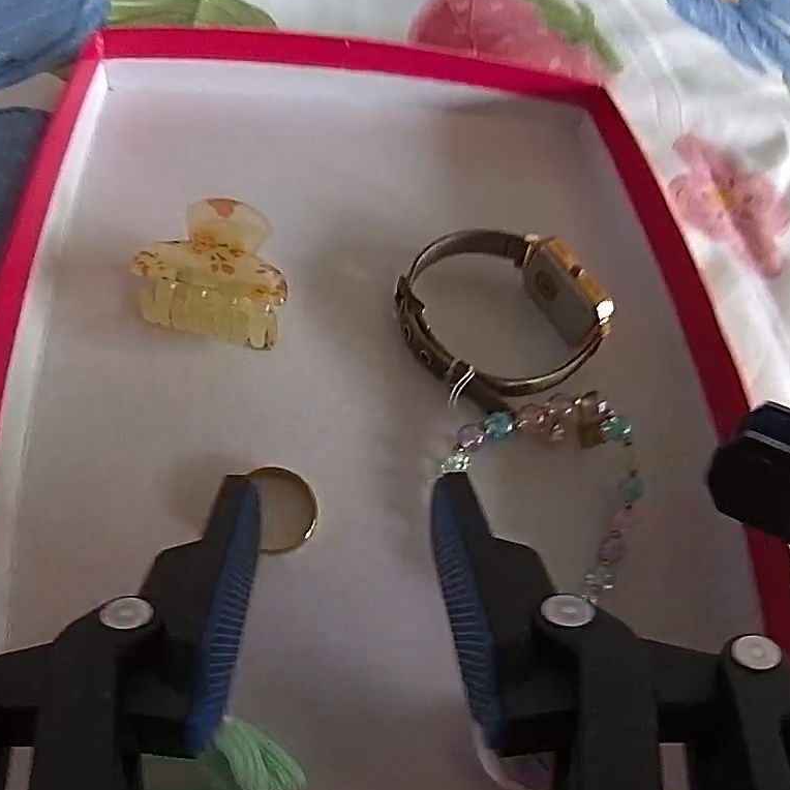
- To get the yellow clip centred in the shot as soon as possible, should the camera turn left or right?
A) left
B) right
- A)
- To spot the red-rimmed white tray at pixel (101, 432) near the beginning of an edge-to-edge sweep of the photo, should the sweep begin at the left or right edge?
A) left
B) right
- A)
